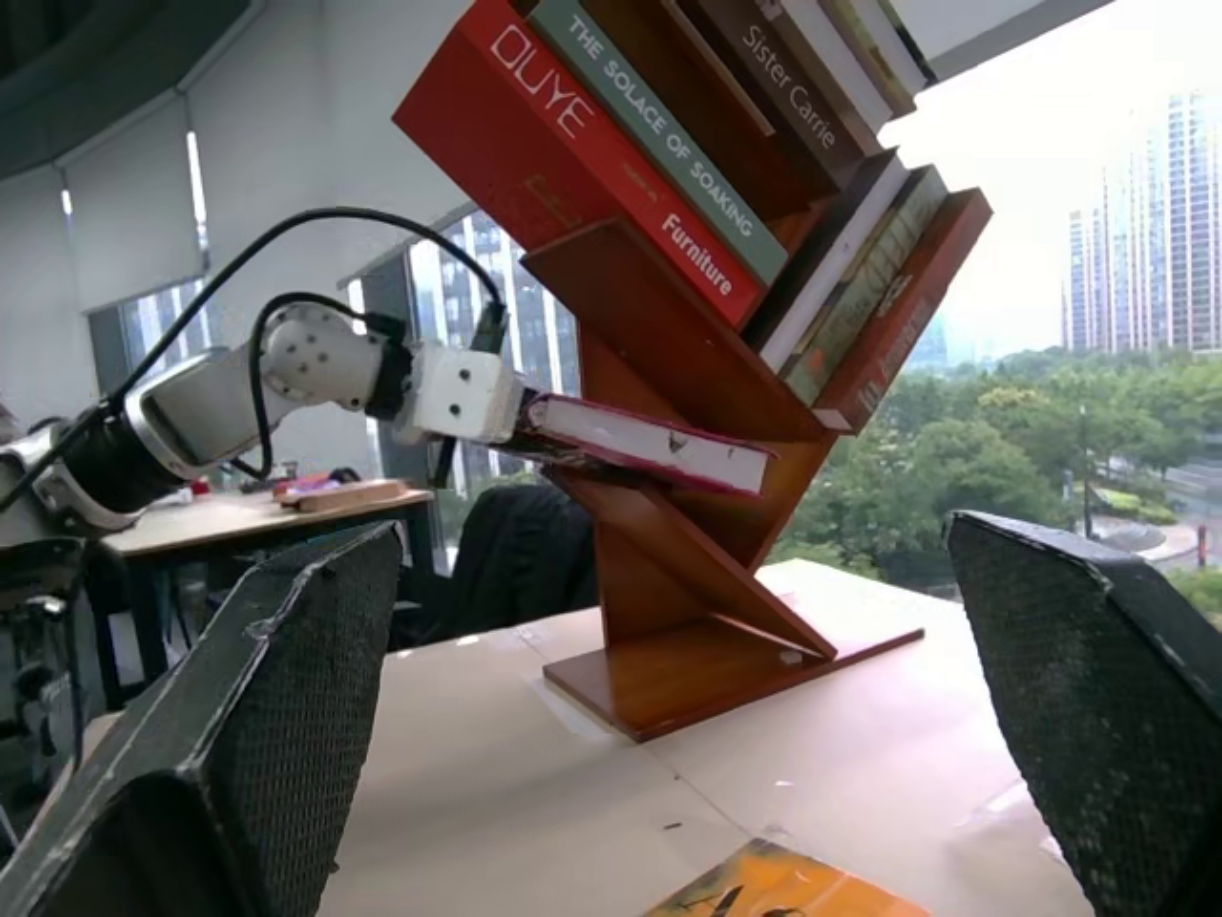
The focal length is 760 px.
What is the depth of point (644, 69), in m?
0.462
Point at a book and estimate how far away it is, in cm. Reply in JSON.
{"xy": [846, 405], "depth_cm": 52.4}
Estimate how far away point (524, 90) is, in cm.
40.6
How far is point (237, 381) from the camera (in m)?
0.414
